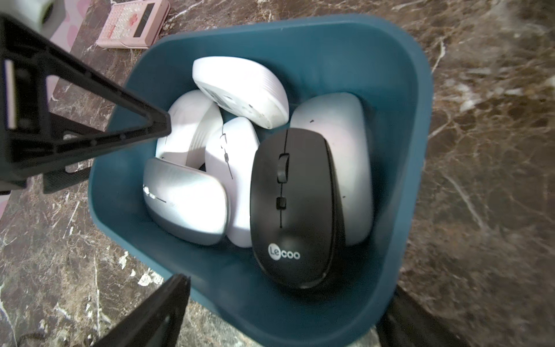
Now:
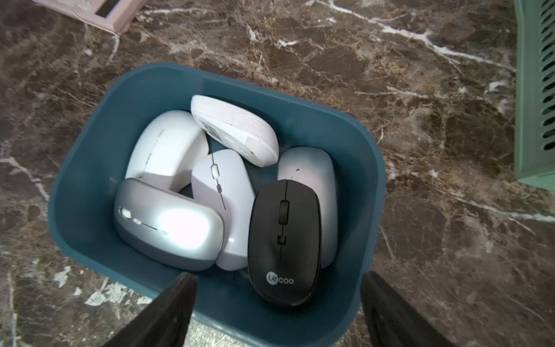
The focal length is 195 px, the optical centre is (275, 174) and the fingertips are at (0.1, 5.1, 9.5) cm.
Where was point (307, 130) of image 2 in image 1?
[322, 68]
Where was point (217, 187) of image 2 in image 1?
[224, 157]
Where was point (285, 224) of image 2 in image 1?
[284, 182]
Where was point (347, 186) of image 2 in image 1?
[385, 135]
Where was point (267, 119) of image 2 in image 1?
[271, 67]
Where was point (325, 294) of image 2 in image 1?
[356, 278]
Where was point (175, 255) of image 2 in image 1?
[186, 229]
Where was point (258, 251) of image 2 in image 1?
[257, 219]
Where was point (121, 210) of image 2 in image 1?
[144, 188]
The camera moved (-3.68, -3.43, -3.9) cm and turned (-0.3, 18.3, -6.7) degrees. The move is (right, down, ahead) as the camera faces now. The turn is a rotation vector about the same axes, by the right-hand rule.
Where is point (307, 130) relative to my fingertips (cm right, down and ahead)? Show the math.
In image 1: (322, 68)
Lens distortion: small
Without the rotation = (322, 68) rotated by (0.3, -18.3, 6.7) degrees = (271, 73)
Disparity in y = 73 - 130 = -57 px
Pixels from centre = 73 - 174 = -101 px
Depth = (focal length * move down - pixels from centre * move ahead) / disparity = (195 * (-3.43) - (-101) * (-3.9)) / (-57) = (-668.85 - 393.9) / (-57) = -1062.75 / (-57) = 18.6 cm
Right of the camera ≈ 3.1 cm
Down from the camera ≈ -3.9 cm
Offset = (right, down, depth) - fingertips = (3.1, -3.9, 18.6) - (0.1, 5.1, 9.5) = (3.0, -9.0, 9.1) cm
Between the fingers? no
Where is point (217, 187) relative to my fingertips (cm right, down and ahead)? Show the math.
In image 1: (224, 157)
Lens distortion: small
Without the rotation = (224, 157) rotated by (0.3, -18.3, 6.7) degrees = (152, 143)
Disparity in x = 152 - 217 = -65 px
Pixels from centre = 152 - 275 = -123 px
Depth = (focal length * move right - pixels from centre * move ahead) / disparity = (195 * (-3.68) - (-123) * (-3.9)) / (-65) = (-717.6 - 479.7) / (-65) = -1197.3 / (-65) = 18.4 cm
Right of the camera = (x - centre x) * depth / focal length = (217 - 275) * 18.4 / 195 = -5.5 cm
Down from the camera = (y - centre y) * depth / focal length = (187 - 174) * 18.4 / 195 = 1.2 cm
Offset = (right, down, depth) - fingertips = (-5.5, 1.2, 18.4) - (0.1, 5.1, 9.5) = (-5.6, -3.9, 8.9) cm
Between the fingers? no
